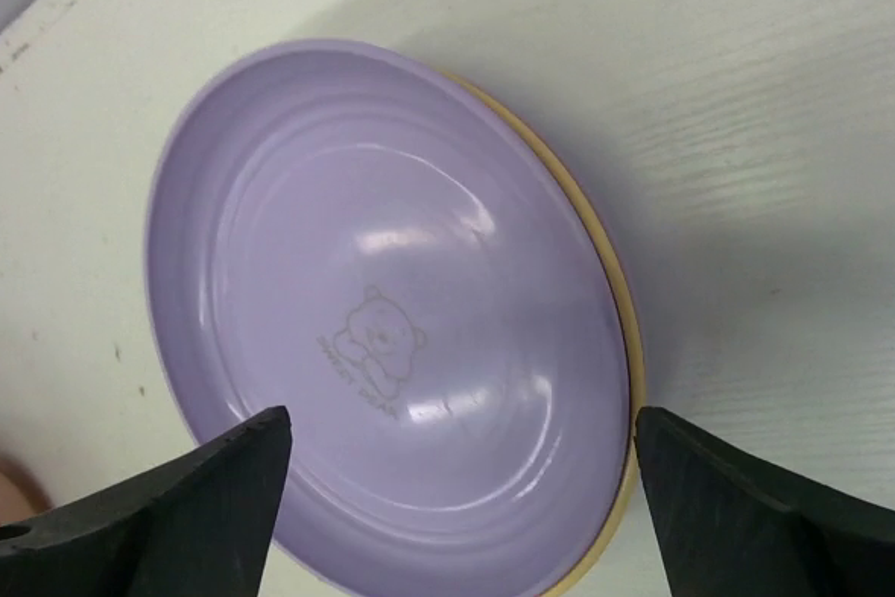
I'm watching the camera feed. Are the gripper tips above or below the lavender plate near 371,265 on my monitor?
below
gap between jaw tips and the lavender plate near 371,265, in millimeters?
90 millimeters
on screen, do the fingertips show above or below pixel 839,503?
above
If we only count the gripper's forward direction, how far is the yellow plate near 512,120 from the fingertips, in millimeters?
74 millimeters
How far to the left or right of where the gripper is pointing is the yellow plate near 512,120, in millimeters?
right 15 millimeters
